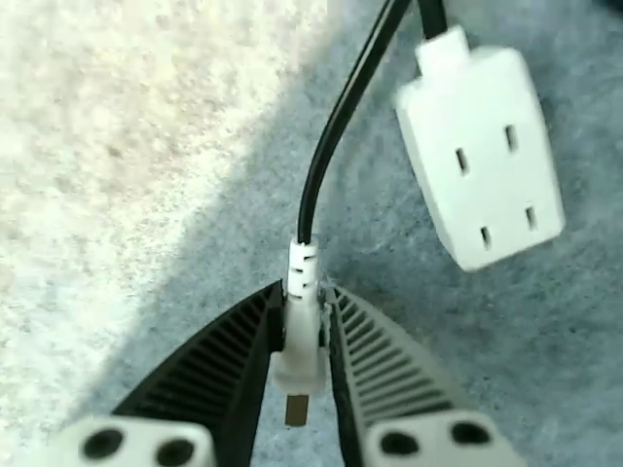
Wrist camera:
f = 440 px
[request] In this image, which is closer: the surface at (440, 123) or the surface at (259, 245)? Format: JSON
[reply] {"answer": "surface at (440, 123)"}
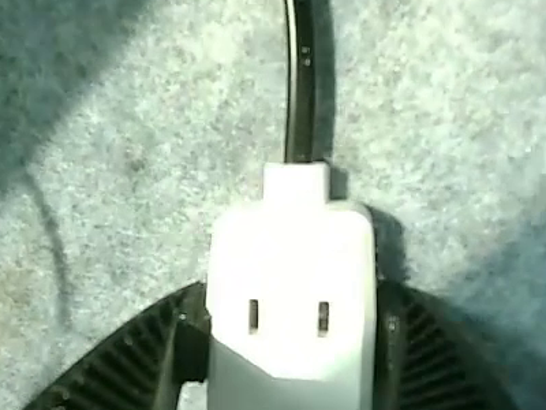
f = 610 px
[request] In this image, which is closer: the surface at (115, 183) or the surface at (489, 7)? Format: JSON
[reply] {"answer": "surface at (489, 7)"}
